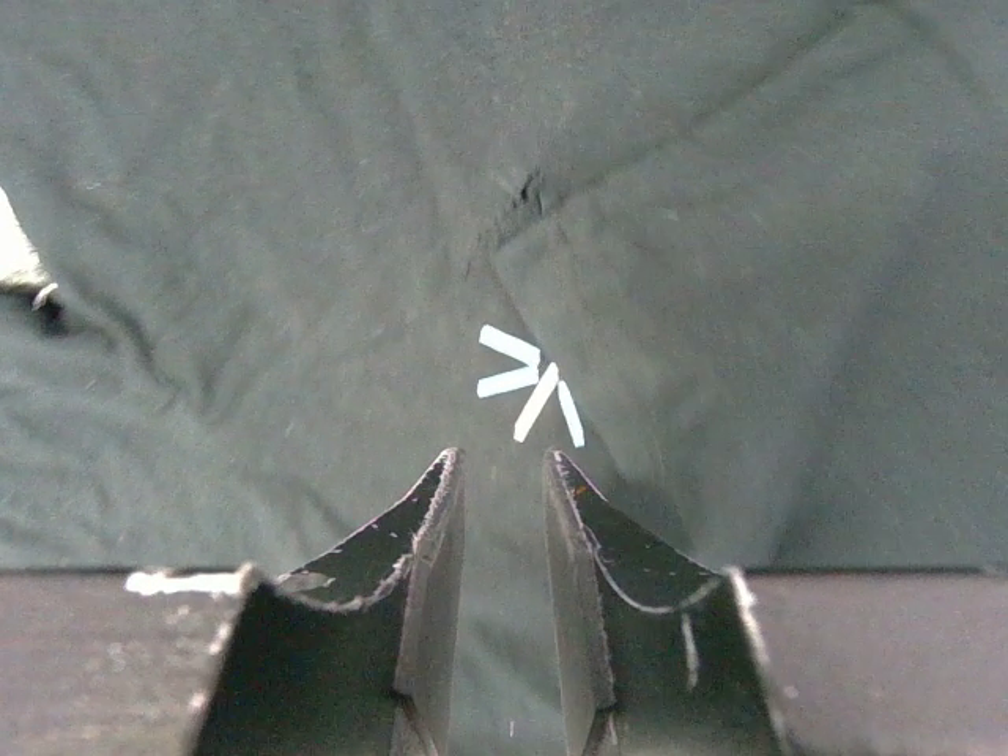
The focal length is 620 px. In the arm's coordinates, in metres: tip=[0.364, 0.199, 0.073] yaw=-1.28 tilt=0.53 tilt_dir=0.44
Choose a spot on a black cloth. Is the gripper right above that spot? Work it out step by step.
Black cloth: pixel (733, 205)
Where the gripper would land: (521, 379)
Offset right in the picture: about 0.063 m
Offset up in the picture: about 0.056 m
Picture right, in the arm's axes = (cos(yaw), sin(yaw)) = (cos(-1.28), sin(-1.28)) = (0.287, -0.958)
Picture up, in the arm's axes = (-sin(yaw), cos(yaw)) = (0.958, 0.287)
Move = offset right * picture right + offset up * picture up = 0.063 * (0.287, -0.958) + 0.056 * (0.958, 0.287) = (0.072, -0.044) m
Target = tip + move = (0.364, 0.199) + (0.072, -0.044) = (0.436, 0.155) m
Length of the move = sqrt(0.072^2 + (-0.044)^2) = 0.084 m
Lined up (within 0.02 m)? 0.084 >= 0.02, so no
